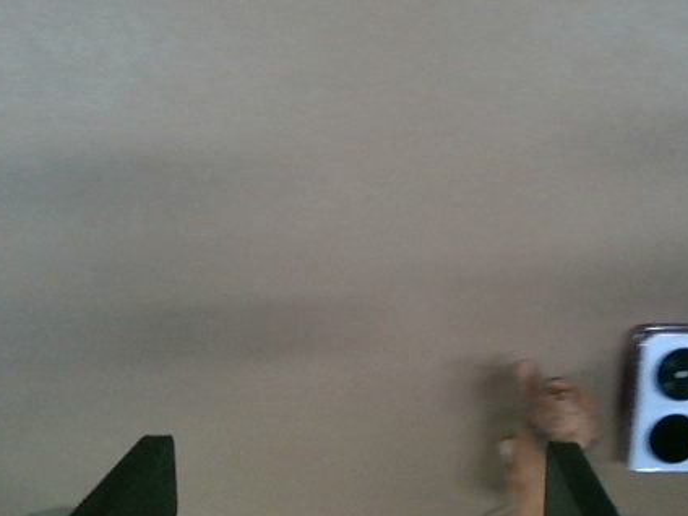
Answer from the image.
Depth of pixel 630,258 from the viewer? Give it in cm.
It's 33.0 cm away.
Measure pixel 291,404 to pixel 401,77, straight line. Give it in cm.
About 19.8 cm apart.
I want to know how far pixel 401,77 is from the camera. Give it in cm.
Approximately 32.0 cm.
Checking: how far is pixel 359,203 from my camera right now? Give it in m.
It's roughly 0.340 m from the lens.
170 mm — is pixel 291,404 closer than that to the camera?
nope
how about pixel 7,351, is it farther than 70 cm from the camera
nope
